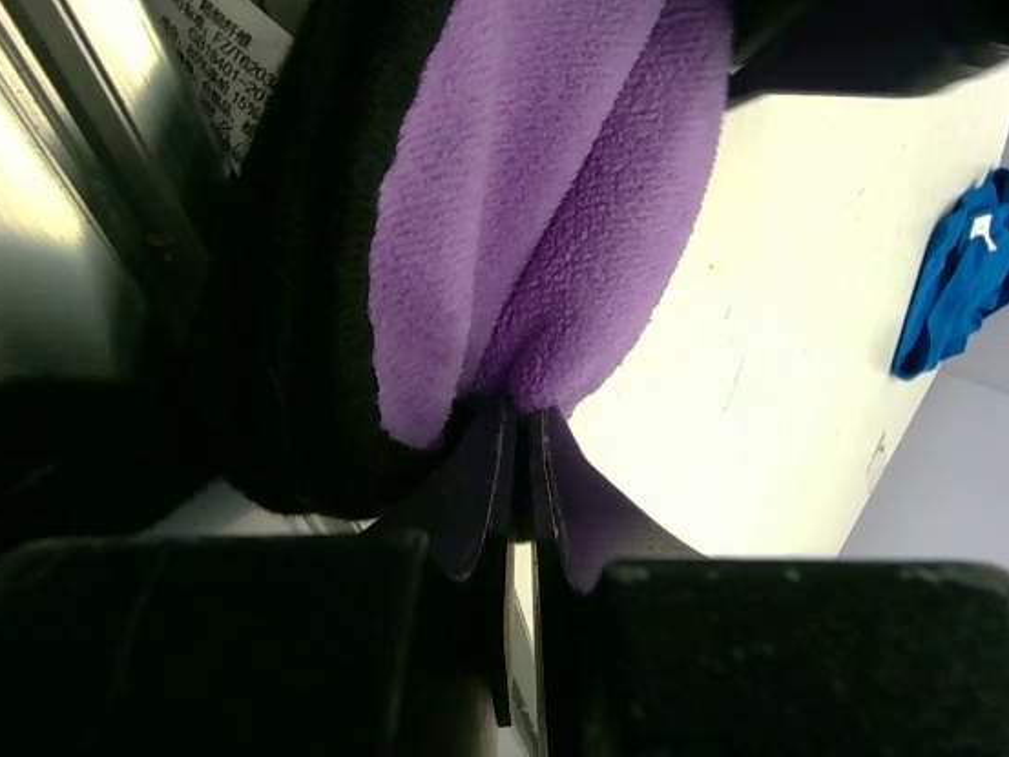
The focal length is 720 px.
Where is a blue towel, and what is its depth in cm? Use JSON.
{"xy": [975, 265], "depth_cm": 62.0}
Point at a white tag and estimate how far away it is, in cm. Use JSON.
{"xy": [232, 50], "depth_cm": 8.9}
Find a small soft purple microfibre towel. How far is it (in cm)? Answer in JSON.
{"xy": [544, 183], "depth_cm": 12.3}
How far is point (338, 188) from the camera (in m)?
0.092
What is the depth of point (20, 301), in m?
0.084
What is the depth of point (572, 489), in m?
0.096
